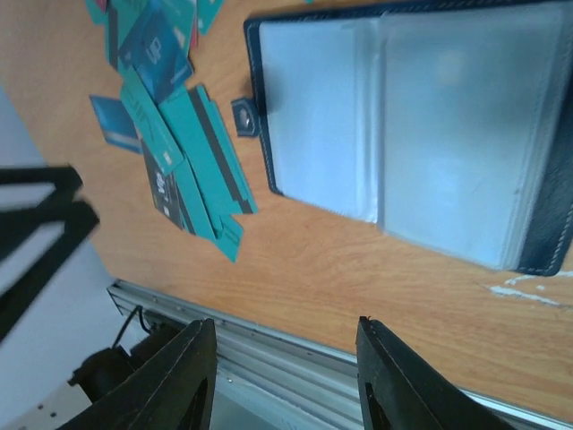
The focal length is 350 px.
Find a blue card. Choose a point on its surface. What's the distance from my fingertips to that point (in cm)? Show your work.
Where the fingertips would meet: at (286, 337), depth ≈ 9.5 cm
Blue card: at (149, 48), depth ≈ 25.4 cm
Ahead = object depth − fingertip depth = 25.4 − 9.5 = 15.9 cm
Right of the fingertips ≈ -9.8 cm
Down from the fingertips ≈ -15.3 cm
Straight-line distance = √(ahead² + right² + down²) = √(15.9² + (-9.8)² + (-15.3)²) = 24.1 cm
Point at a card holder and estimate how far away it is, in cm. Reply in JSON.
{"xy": [382, 102], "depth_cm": 14.3}
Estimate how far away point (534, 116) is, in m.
0.11
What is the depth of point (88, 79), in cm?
35.1
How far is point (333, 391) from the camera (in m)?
0.31
